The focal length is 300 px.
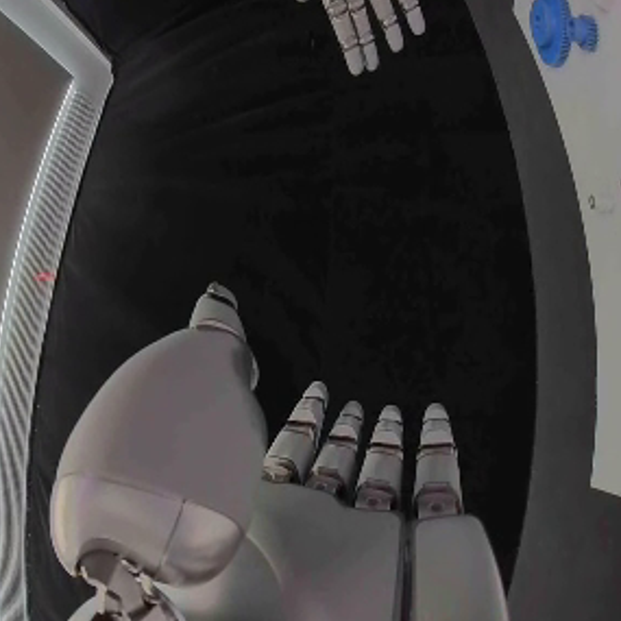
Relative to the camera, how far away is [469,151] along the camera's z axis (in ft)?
1.694

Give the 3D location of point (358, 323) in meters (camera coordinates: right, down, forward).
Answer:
(0.085, 0.018, 0.532)

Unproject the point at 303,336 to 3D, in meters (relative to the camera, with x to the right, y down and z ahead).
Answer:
(-0.012, 0.039, 0.558)

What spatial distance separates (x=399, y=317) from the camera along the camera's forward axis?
0.512 metres

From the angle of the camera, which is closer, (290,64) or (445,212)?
(445,212)

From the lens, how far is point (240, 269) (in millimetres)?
625

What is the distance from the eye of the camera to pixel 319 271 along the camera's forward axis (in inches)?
22.51

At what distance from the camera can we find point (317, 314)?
0.557 m

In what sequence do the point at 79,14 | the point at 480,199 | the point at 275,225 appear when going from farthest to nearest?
the point at 79,14 → the point at 275,225 → the point at 480,199

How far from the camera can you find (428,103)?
55.8 cm

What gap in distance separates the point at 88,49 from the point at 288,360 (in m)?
1.429

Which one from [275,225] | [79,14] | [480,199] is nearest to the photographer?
[480,199]

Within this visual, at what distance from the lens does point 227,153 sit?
27.54 inches

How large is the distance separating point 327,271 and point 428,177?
243mm

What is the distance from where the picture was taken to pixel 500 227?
18.88 inches

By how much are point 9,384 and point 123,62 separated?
51.24 inches

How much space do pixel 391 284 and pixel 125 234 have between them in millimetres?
761

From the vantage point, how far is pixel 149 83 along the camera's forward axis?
0.911 meters

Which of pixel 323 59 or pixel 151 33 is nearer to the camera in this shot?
pixel 323 59

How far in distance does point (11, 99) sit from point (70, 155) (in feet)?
1.114

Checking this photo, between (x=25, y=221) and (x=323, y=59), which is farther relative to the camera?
(x=25, y=221)

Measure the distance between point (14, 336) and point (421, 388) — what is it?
4.447 ft

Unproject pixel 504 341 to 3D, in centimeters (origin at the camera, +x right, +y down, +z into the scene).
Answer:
(32.3, 3.9, 44.9)
